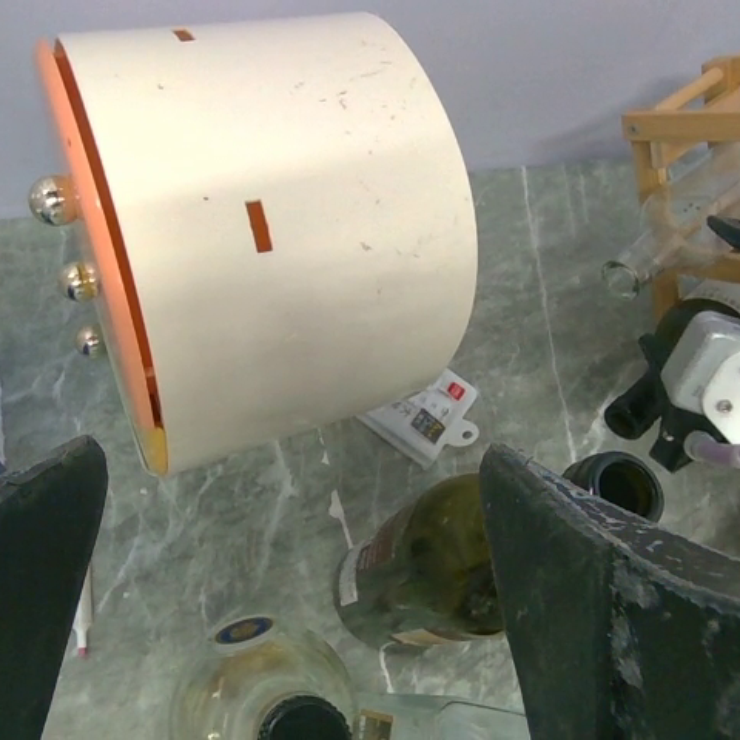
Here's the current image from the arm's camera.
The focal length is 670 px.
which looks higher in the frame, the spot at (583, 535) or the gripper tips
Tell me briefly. In the frame, the gripper tips appear higher than the spot at (583, 535).
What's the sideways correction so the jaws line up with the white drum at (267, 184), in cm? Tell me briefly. 1.7 cm left.
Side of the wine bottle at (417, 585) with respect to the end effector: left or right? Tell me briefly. Hmm, right.
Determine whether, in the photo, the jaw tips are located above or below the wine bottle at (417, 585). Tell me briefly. The jaw tips appear above the wine bottle at (417, 585) in the photo.
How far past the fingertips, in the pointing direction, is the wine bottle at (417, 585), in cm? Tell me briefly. About 3.3 cm.
